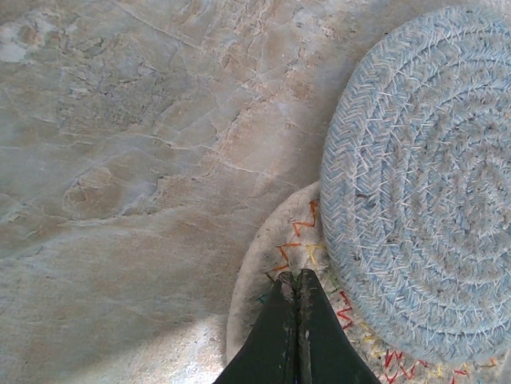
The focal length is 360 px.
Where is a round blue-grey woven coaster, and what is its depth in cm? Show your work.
Location: (453, 201)
Opposite edges: (452, 7), (452, 360)
Size in the image = 360 - 7 = 353 px
True size ~ 11.1 cm
Depth = focal length * true size / size in the image = 360 * 11.1 / 353 = 11.3 cm
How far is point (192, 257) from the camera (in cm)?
9.3
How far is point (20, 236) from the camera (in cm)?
7.8
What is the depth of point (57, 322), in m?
0.082
